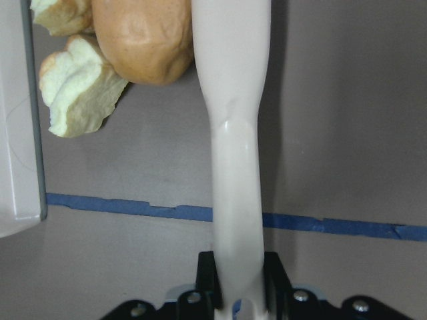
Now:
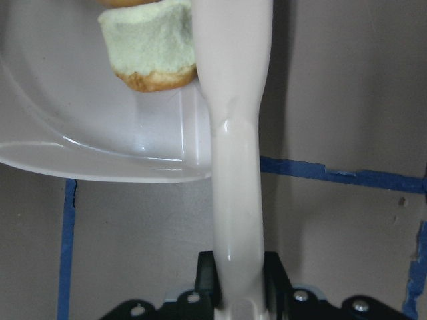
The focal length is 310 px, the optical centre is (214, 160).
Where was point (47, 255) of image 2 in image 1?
out of view
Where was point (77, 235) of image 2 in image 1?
out of view
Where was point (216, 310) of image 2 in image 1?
moved
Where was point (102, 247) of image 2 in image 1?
out of view
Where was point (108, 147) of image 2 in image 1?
out of view
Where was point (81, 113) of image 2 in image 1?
out of view
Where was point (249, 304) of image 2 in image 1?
moved
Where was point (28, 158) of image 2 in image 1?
out of view
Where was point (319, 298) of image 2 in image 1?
on the gripper
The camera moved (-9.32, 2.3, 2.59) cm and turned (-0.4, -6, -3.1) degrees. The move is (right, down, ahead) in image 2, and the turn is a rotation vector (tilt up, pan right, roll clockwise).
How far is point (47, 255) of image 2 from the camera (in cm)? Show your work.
In image 1: out of view, so can't triangulate
Depth by eye ~ 24.0 cm
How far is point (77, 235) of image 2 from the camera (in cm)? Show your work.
In image 1: out of view, so can't triangulate
Depth by eye ~ 23.3 cm
